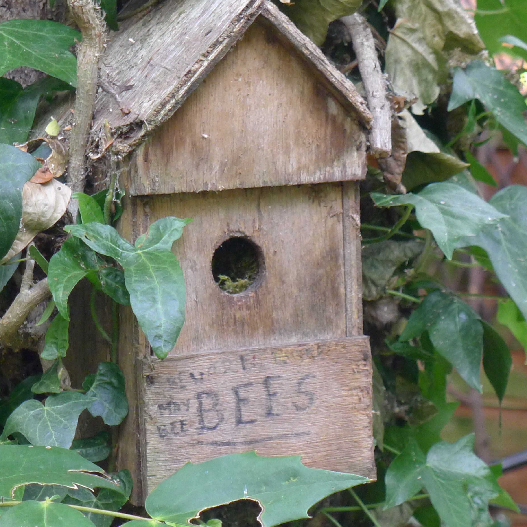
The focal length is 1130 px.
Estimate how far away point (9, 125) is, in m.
0.652
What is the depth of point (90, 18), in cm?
58.9
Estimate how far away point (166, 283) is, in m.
0.561
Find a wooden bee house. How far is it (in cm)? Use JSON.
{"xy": [246, 235], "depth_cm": 62.9}
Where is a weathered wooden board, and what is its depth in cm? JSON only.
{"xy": [252, 128], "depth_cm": 61.4}
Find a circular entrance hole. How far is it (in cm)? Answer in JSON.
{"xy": [236, 264], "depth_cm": 69.3}
